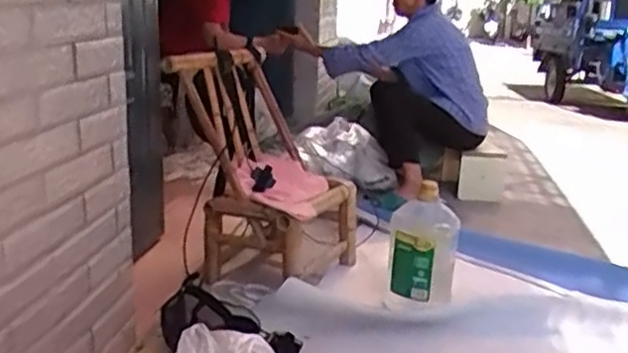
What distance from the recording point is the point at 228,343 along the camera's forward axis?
972 millimetres

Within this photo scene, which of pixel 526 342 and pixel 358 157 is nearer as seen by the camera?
pixel 526 342

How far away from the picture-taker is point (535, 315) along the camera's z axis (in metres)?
1.777

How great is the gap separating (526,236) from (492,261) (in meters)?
0.373

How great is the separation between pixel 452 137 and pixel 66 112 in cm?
195.4

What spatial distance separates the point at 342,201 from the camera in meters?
2.021

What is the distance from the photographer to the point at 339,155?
2.758 metres

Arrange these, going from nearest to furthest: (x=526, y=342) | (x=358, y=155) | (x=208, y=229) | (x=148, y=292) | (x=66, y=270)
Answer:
(x=66, y=270) → (x=526, y=342) → (x=208, y=229) → (x=148, y=292) → (x=358, y=155)

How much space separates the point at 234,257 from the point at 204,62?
1.779 feet

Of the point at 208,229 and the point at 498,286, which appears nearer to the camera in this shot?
the point at 208,229

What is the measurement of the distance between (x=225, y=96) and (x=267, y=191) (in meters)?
0.307

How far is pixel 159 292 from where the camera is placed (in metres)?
2.094

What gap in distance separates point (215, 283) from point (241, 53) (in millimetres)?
703

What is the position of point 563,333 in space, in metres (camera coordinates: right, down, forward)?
(0.657, 0.415, 1.823)

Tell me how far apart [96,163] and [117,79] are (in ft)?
0.559

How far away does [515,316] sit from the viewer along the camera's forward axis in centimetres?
179.2

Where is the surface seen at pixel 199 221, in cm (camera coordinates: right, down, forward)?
(-30.6, 12.1, 188.0)

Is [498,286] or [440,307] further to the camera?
[498,286]

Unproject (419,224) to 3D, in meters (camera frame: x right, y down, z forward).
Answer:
(0.271, 0.124, 1.792)

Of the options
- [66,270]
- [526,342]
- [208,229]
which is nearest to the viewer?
[66,270]

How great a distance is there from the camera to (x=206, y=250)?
1879 mm

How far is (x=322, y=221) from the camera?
81.42 inches

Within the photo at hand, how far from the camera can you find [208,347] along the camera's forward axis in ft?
2.962
